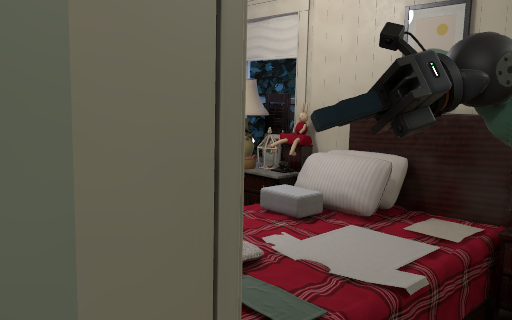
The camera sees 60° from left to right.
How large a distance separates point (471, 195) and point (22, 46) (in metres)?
2.917

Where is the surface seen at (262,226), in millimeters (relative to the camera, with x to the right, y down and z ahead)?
(35, 363, 2436)

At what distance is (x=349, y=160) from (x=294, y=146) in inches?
25.94

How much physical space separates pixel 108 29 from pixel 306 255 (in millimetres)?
1903

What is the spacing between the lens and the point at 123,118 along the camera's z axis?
0.595 feet

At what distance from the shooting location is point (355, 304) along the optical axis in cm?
158.6

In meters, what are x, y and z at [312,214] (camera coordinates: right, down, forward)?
(0.341, 0.329, 2.693)

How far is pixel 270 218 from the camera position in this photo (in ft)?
8.627

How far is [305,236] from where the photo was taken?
7.537 ft

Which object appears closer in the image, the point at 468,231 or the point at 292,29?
the point at 468,231

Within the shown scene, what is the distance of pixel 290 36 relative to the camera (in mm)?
3732

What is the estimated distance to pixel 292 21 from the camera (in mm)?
3715

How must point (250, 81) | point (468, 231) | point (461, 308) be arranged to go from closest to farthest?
point (461, 308), point (468, 231), point (250, 81)

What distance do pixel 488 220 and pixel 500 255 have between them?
1.465 ft

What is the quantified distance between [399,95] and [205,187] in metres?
0.317

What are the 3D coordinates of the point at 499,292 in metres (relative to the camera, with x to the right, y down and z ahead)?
(1.232, 0.671, 2.261)

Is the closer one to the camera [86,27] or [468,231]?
[86,27]

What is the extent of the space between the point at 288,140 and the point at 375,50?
0.932 m

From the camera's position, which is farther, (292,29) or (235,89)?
(292,29)

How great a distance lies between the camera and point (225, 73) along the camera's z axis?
8.49 inches

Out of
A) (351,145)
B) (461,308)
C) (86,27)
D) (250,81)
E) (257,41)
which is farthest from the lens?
(257,41)

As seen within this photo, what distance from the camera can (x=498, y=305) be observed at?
2.269m

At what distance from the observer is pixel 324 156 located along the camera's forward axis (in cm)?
300.2
